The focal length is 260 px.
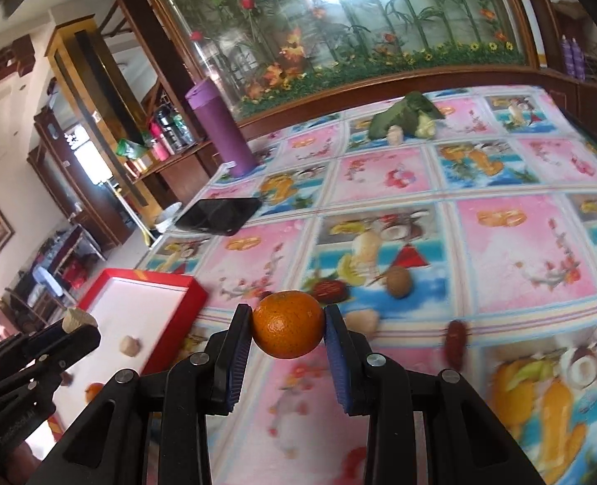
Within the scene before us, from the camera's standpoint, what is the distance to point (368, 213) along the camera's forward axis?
0.258 metres

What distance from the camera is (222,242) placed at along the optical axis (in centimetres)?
33.2

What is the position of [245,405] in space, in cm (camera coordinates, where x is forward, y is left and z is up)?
(15.1, 3.6, -11.5)

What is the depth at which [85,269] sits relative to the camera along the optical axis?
9.701ft

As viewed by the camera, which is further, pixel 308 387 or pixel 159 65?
pixel 159 65

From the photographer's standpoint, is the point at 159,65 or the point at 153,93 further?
the point at 153,93

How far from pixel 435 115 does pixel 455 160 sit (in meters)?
0.106

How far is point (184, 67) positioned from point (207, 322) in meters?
1.758

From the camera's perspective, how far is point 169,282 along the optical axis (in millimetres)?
276

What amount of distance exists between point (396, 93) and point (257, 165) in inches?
33.84

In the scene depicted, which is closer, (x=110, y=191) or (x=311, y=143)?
(x=311, y=143)

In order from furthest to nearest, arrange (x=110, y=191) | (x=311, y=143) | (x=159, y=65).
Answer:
(x=110, y=191) > (x=159, y=65) > (x=311, y=143)

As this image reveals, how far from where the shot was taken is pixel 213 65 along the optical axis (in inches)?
46.00

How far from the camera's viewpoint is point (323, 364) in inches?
6.20

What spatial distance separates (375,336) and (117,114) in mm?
2363

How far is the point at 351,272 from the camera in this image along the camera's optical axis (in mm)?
210

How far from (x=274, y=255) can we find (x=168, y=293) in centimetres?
14.3

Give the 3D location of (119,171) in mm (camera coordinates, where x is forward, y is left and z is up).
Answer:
(1789, 1580, 640)

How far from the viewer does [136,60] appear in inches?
124.21

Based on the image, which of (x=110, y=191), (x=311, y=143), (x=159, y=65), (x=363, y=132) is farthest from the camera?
(x=110, y=191)

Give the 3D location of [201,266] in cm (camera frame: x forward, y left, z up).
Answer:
(30.8, 12.3, -3.1)

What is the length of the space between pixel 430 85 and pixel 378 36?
34.4 cm

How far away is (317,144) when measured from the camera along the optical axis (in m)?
0.477
